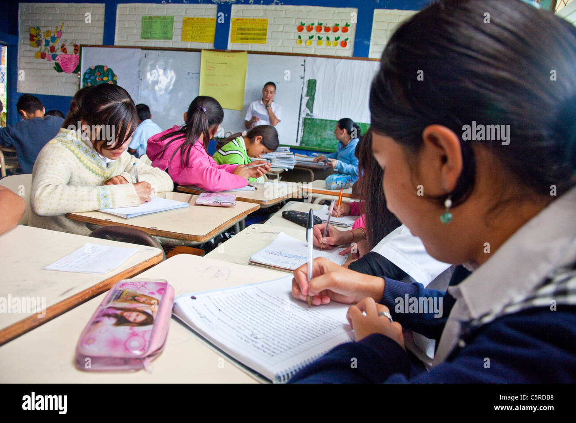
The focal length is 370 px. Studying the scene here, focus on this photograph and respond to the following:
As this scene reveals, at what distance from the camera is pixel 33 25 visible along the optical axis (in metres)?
6.79

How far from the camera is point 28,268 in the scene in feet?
3.01

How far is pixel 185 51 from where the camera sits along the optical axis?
5930mm

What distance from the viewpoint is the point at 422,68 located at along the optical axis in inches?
17.5

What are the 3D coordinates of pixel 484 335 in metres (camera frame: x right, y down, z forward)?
(0.22, 0.14, 0.41)

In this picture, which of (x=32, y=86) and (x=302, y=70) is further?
(x=32, y=86)

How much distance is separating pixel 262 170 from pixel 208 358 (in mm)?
2290

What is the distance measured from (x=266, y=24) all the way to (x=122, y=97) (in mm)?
4508

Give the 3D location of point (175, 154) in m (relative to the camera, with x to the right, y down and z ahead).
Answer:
(-0.78, -0.40, 2.52)

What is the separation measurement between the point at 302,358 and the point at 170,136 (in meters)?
2.33

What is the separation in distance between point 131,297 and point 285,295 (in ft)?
1.12

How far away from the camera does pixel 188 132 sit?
8.51 feet

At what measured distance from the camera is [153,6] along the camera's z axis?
6035 millimetres

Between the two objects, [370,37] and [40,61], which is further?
[40,61]

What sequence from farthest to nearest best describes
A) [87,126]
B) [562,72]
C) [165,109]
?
[165,109] → [87,126] → [562,72]

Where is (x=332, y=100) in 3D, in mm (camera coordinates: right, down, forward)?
(671, -1655, 5457)

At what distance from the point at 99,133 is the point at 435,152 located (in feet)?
5.75

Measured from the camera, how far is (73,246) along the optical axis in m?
1.09

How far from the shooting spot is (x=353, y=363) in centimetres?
55

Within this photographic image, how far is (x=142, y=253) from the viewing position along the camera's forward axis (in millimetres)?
1085

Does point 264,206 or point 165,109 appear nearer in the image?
point 264,206

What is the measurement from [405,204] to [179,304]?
497 mm

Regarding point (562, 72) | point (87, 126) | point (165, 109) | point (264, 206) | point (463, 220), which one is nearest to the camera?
point (562, 72)
